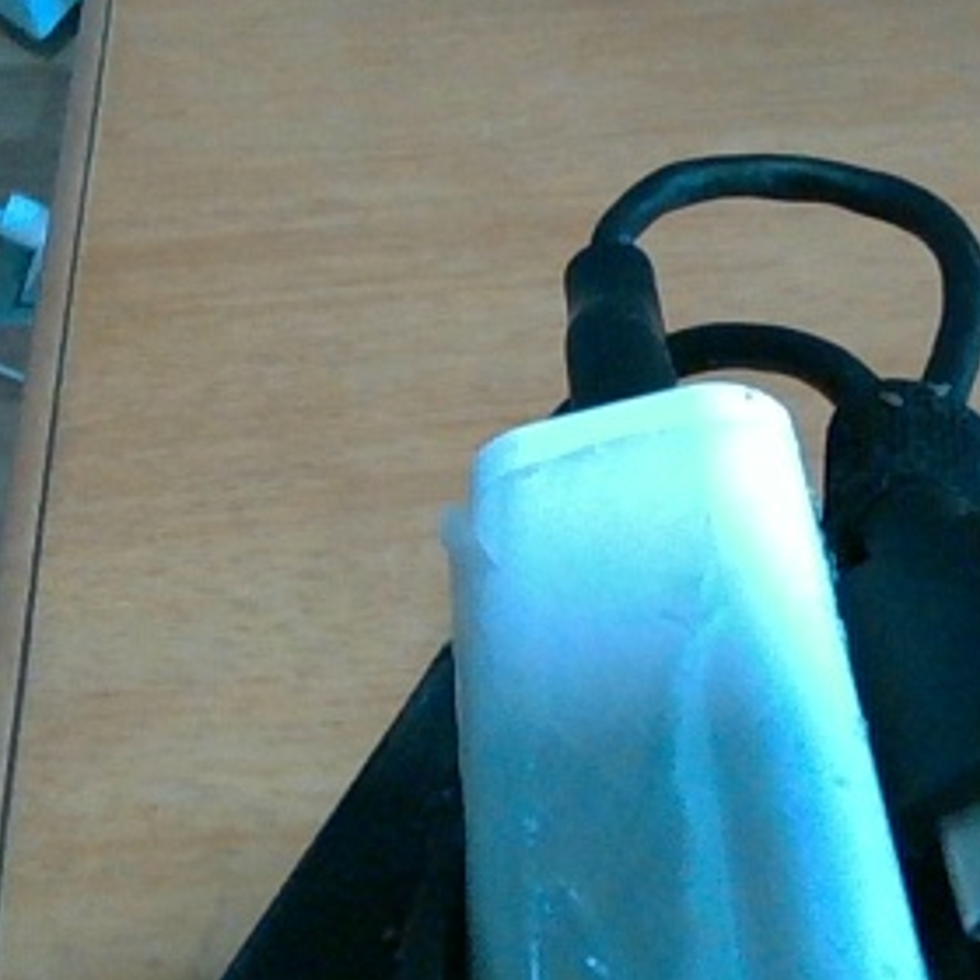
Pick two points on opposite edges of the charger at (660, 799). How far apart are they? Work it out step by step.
True size ≈ 2.1 cm
Opposite edges: (466, 815), (875, 783)
Size in the image = √((875 − 466)² + (815 − 783)²) = 410 px
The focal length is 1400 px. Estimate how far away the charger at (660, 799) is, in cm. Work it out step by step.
Distance = focal length × true size / size in the image = 1400 × 2.1 / 410 = 7.2 cm
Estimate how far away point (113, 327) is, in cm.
24.7
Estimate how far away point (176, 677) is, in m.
0.193
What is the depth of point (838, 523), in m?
0.087
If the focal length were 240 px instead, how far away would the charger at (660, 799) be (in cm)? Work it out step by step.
Distance = focal length × true size / size in the image = 240 × 2.1 / 410 = 1.2 cm
